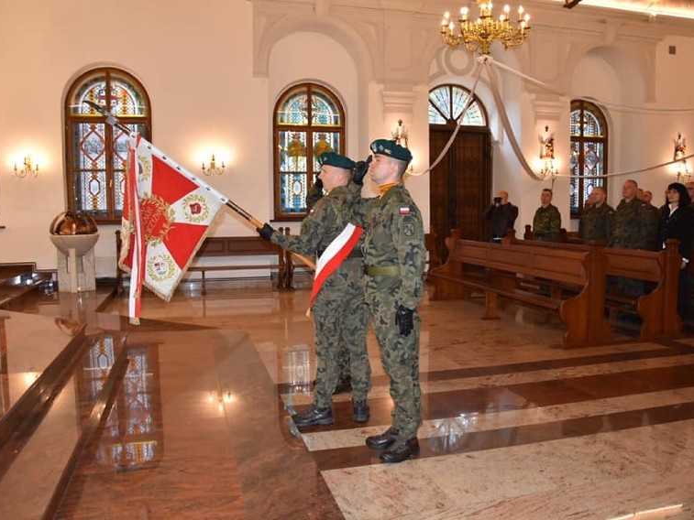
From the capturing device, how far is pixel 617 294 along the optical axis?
6761 mm

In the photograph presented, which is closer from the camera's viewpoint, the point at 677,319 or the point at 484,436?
the point at 484,436

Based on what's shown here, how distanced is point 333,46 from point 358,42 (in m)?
0.60

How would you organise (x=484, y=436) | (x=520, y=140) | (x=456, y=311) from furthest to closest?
(x=520, y=140)
(x=456, y=311)
(x=484, y=436)

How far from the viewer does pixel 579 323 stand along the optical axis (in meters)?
5.64

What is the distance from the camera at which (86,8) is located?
922cm

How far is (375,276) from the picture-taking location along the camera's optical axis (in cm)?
322

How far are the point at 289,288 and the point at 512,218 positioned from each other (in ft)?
12.2

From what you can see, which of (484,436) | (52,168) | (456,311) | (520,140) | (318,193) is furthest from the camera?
(520,140)

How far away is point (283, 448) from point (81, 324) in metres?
2.60

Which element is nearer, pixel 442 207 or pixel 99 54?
pixel 99 54

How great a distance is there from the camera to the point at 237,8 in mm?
9688

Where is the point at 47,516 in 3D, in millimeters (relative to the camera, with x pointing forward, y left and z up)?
(2426, 1136, -975)

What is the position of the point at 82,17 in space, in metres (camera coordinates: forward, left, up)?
(9.23, 3.81, 3.50)

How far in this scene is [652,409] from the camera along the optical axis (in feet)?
12.9

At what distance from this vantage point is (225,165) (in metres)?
9.83

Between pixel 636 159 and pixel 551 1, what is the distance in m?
3.42

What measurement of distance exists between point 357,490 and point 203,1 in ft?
28.1

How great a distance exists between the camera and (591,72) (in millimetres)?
12093

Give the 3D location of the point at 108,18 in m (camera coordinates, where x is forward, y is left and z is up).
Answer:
(9.31, 3.47, 3.52)

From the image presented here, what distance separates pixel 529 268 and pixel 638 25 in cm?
760

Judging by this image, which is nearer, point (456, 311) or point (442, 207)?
point (456, 311)

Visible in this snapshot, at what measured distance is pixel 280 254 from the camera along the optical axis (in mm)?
9530
